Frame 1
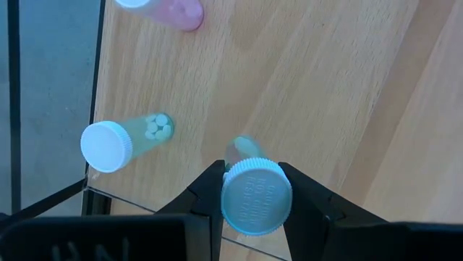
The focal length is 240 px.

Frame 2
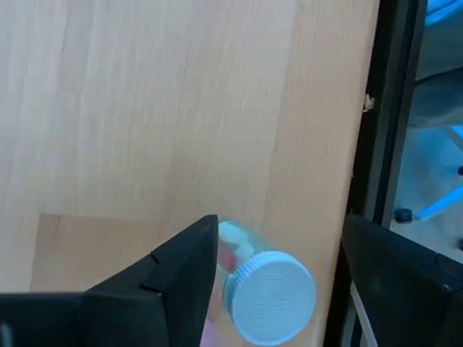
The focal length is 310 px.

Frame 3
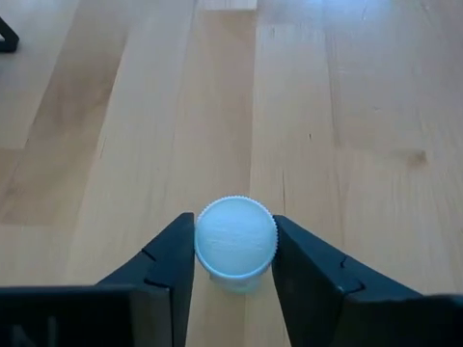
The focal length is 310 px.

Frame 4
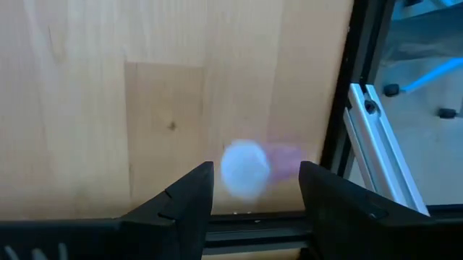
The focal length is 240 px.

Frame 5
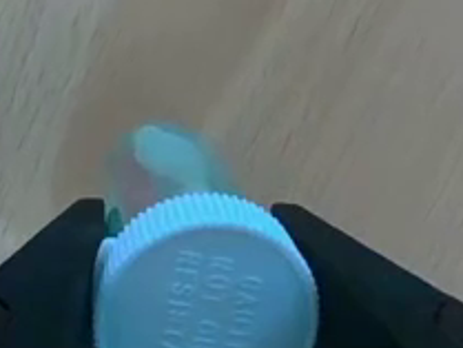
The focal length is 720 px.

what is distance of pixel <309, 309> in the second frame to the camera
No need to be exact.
about 90 millimeters
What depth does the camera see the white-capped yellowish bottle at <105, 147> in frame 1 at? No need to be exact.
about 118 millimeters
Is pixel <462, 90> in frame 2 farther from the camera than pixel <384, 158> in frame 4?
yes
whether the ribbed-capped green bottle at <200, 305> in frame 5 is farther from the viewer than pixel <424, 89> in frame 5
no
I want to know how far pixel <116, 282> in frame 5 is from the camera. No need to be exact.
about 82 millimeters
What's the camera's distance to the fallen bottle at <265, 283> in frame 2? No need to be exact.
about 87 millimeters
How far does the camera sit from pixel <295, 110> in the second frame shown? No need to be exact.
about 155 millimeters
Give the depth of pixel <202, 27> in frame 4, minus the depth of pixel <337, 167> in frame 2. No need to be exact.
-23 millimeters
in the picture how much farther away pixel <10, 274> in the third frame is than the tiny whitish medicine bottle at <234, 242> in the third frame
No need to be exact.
about 57 millimeters
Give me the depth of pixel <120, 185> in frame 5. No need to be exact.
about 148 millimeters
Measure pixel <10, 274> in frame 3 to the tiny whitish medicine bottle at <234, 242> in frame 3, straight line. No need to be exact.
about 133 millimeters
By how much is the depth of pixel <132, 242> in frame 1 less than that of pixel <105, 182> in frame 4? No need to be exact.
123 millimeters
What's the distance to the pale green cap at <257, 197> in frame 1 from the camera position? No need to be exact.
about 83 millimeters
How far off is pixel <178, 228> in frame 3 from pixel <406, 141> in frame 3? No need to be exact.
about 150 millimeters
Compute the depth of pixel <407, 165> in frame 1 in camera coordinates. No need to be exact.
about 189 millimeters
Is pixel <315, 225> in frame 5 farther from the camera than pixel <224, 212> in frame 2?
no
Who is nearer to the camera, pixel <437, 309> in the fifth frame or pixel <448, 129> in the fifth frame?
pixel <437, 309> in the fifth frame
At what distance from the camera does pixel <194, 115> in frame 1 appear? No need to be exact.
about 169 millimeters
